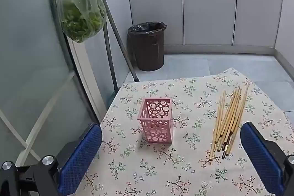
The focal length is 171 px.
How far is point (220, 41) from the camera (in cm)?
132.2
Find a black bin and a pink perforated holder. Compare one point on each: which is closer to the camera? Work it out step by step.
Black bin: pixel (147, 46), depth ≈ 110.9 cm
Pink perforated holder: pixel (156, 120), depth ≈ 38.5 cm
Depths: 38.5 < 110.9
Closer: pink perforated holder
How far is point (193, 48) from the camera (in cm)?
137.5
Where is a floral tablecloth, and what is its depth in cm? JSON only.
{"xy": [172, 187], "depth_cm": 32.8}
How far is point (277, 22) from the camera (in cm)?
116.3
